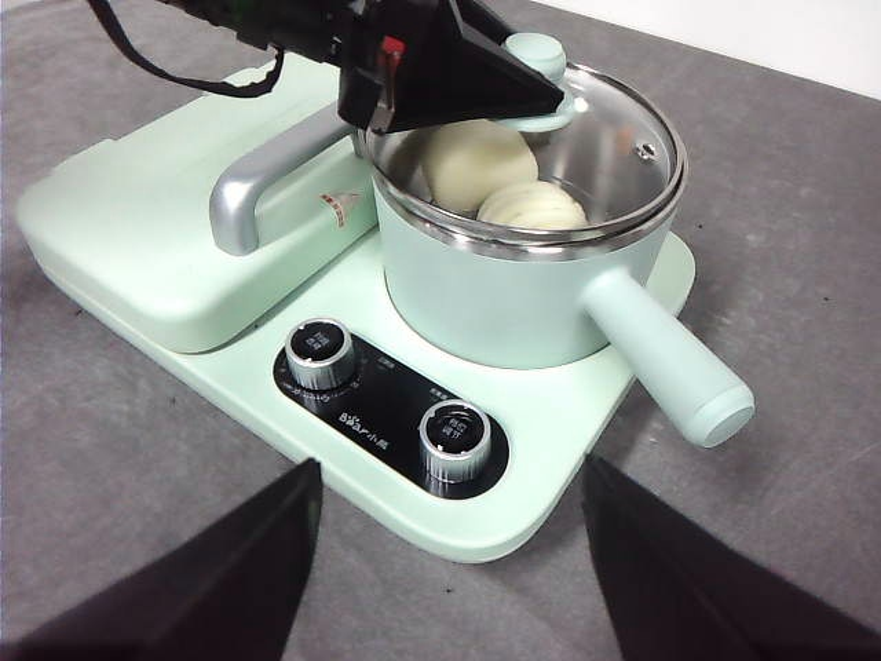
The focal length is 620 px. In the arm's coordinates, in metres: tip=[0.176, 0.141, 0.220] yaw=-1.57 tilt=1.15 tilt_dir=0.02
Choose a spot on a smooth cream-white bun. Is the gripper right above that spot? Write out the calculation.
Smooth cream-white bun: pixel (475, 157)
Going straight down, the gripper lands: below the image
Error right in the image ≈ 0.010 m
Error up in the image ≈ 0.238 m
Image right, in the arm's axes = (cos(yaw), sin(yaw)) = (cos(-1.57), sin(-1.57)) = (0.001, -1.000)
Image up, in the arm's axes = (-sin(yaw), cos(yaw)) = (1.000, 0.001)
Move = error right * image right + error up * image up = 0.010 * (0.001, -1.000) + 0.238 * (1.000, 0.001) = (0.238, -0.010) m
Goal = tip + move = (0.176, 0.141) + (0.238, -0.010) = (0.414, 0.131) m
Length of the move = sqrt(0.238^2 + (-0.010)^2) = 0.238 m
Lined up (within 0.02 m)? 0.238 >= 0.02, so no
